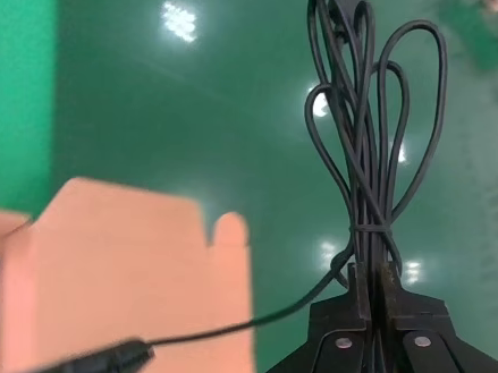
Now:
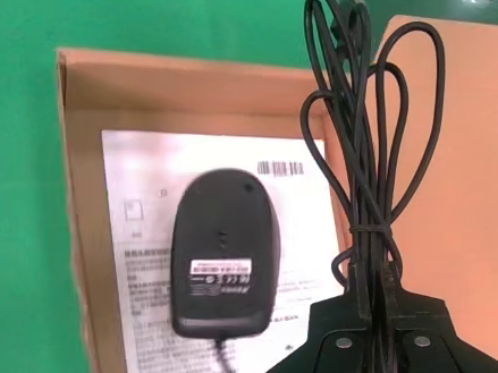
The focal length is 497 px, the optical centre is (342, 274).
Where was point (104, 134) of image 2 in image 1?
out of view
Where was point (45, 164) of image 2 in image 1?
out of view
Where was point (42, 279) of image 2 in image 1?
out of view
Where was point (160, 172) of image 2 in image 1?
out of view
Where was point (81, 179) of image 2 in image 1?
out of view
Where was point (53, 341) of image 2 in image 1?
out of view
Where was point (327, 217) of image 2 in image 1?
out of view
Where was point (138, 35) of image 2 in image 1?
out of view
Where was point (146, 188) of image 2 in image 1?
out of view
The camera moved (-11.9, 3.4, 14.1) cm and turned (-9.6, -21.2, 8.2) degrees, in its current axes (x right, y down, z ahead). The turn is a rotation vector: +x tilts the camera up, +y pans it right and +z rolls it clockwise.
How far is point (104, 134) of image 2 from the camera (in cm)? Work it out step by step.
Same point in image 1: out of view, so can't triangulate
Estimated depth ≈ 28.8 cm
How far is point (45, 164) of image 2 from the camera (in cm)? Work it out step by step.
Same point in image 1: out of view, so can't triangulate
Estimated depth ≈ 27.2 cm
